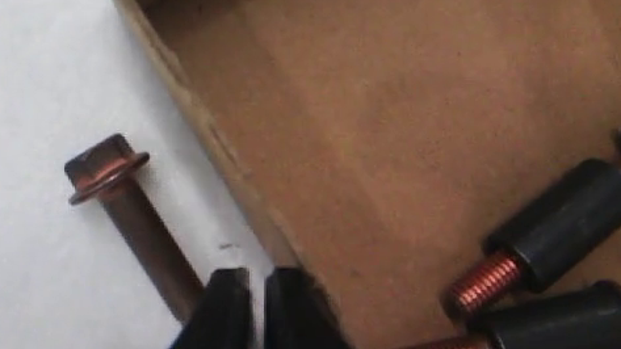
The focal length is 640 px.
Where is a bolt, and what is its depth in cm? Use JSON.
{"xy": [103, 171], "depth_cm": 14.5}
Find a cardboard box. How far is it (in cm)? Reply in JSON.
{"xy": [382, 104], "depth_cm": 17.3}
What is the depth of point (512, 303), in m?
0.174
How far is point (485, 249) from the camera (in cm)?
17.5
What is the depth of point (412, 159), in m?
0.174
